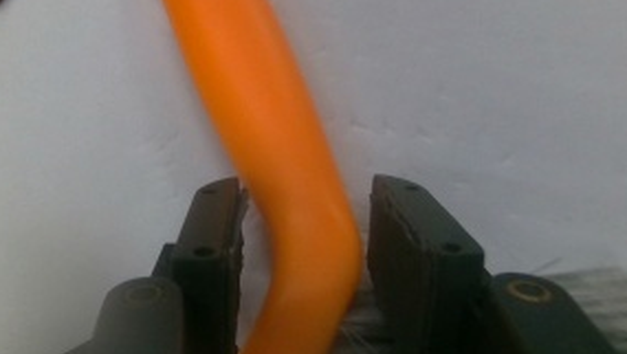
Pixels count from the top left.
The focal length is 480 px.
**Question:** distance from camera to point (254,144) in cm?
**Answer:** Point (254,144) is at a depth of 9.1 centimeters.

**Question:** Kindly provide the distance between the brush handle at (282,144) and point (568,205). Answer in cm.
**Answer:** The direct distance between the brush handle at (282,144) and point (568,205) works out to 7.3 centimeters.

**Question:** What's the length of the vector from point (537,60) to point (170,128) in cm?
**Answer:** A straight line from point (537,60) to point (170,128) would be 9.5 centimeters long.

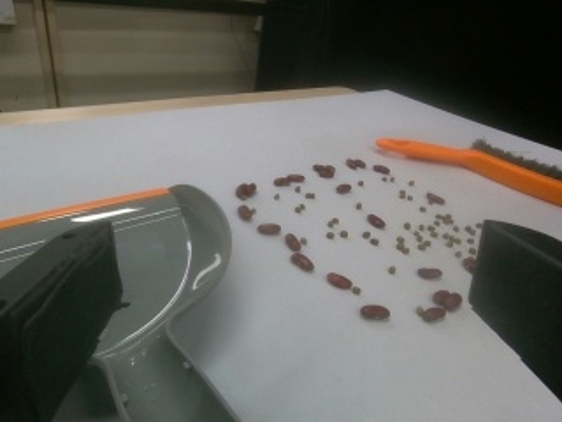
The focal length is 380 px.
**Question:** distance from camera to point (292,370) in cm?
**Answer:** Point (292,370) is at a depth of 17.9 centimeters.

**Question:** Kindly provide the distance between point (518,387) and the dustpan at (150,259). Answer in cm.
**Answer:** The direct distance between point (518,387) and the dustpan at (150,259) works out to 20.6 centimeters.

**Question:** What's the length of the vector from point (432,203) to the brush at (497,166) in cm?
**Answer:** A straight line from point (432,203) to the brush at (497,166) would be 12.0 centimeters long.

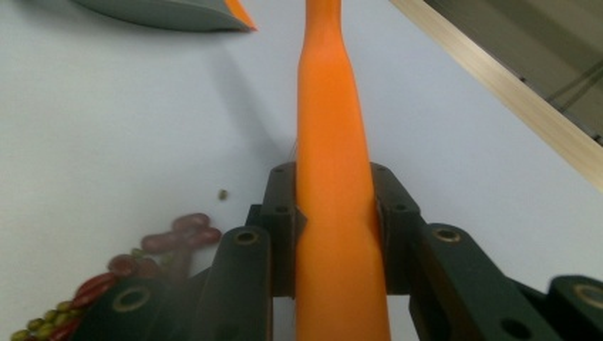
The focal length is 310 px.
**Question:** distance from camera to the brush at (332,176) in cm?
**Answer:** The brush at (332,176) is at a depth of 8.4 centimeters.

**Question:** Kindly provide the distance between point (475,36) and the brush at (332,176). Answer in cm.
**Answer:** The direct distance between point (475,36) and the brush at (332,176) works out to 145.4 centimeters.

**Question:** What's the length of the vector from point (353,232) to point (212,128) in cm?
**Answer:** A straight line from point (353,232) to point (212,128) would be 12.6 centimeters long.

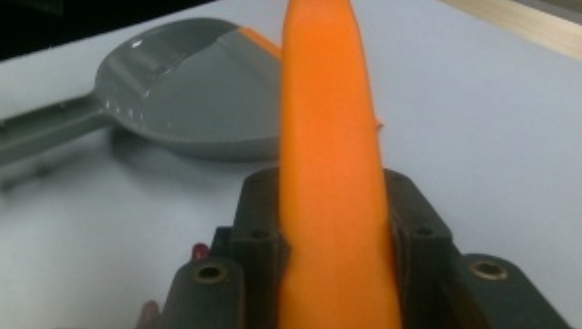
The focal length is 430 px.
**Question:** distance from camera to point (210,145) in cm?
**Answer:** Point (210,145) is at a depth of 23.9 centimeters.

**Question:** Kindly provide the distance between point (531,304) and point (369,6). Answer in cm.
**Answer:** The direct distance between point (531,304) and point (369,6) works out to 39.7 centimeters.

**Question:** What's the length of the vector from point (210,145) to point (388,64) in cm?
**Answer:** A straight line from point (210,145) to point (388,64) would be 17.1 centimeters long.

